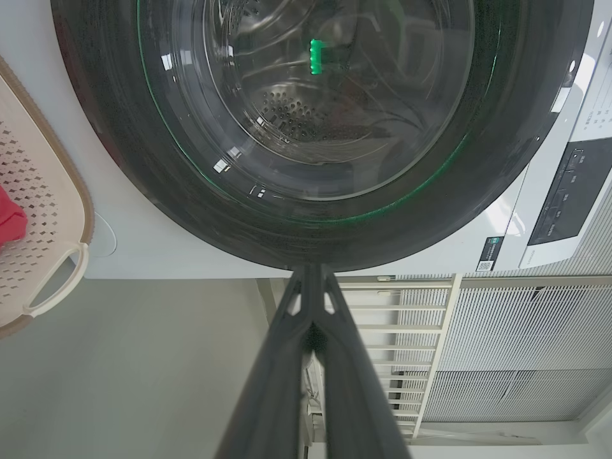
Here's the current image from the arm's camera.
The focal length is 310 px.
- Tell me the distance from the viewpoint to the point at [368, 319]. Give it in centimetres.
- 171.1 cm
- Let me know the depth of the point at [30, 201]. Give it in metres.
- 0.397 m
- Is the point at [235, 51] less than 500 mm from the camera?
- yes
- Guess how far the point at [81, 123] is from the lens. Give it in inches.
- 14.6 in
